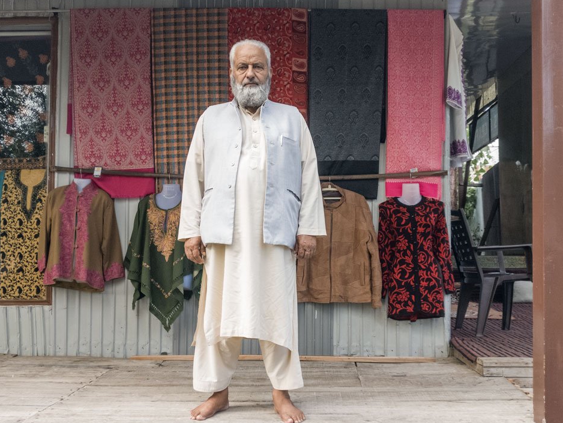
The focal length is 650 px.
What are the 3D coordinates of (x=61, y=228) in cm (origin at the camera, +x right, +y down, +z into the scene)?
(-153, 12, 449)

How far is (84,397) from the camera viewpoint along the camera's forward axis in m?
3.33

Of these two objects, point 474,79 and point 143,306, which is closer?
point 143,306

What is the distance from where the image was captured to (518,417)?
2910 millimetres

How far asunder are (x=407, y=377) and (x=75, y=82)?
303cm

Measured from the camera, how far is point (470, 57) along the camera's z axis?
7667mm

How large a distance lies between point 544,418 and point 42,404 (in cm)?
232

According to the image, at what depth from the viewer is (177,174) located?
457cm

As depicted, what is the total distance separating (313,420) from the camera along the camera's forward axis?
2.88m

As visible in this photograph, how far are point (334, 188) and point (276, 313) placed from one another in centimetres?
172

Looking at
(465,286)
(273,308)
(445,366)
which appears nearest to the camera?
(273,308)

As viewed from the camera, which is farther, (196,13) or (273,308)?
(196,13)

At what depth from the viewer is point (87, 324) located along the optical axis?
4.67 meters

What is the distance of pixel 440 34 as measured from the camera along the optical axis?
15.0 feet

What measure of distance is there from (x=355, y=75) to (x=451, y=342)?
200 centimetres

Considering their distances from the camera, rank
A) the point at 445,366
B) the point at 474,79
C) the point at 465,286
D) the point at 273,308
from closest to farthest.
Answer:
the point at 273,308, the point at 445,366, the point at 465,286, the point at 474,79

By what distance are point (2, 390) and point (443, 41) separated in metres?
3.61

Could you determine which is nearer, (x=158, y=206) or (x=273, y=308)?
(x=273, y=308)

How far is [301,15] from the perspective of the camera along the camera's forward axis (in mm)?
4577

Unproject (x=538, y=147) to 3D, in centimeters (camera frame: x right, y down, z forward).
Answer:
(113, -28, 283)

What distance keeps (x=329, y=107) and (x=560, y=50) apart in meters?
1.95

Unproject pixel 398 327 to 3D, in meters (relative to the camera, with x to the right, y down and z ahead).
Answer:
(0.83, 0.82, 4.59)

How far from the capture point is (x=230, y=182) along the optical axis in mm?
2973
